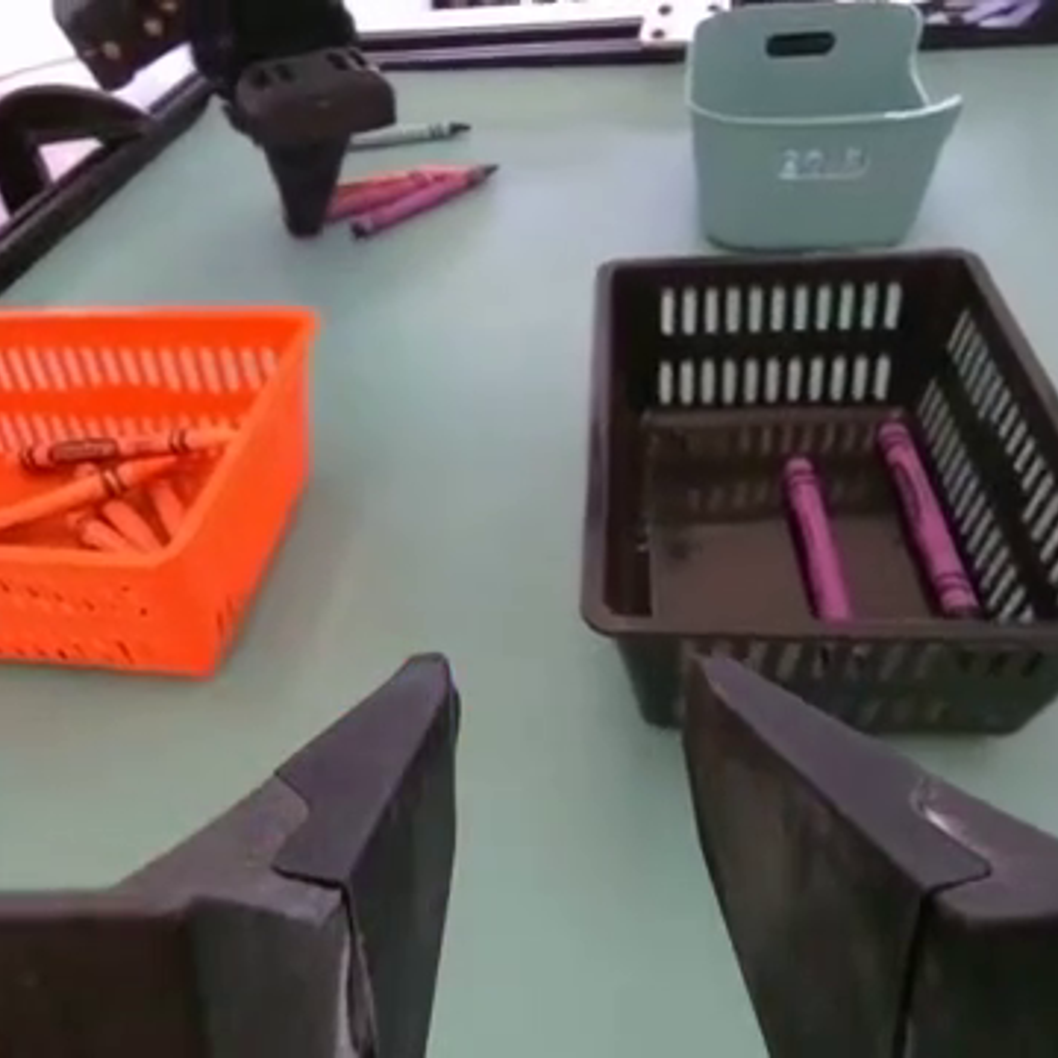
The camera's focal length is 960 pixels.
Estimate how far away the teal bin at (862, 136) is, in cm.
36.0
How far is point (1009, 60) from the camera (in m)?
0.532
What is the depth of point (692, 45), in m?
0.432
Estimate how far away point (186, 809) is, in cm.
22.7
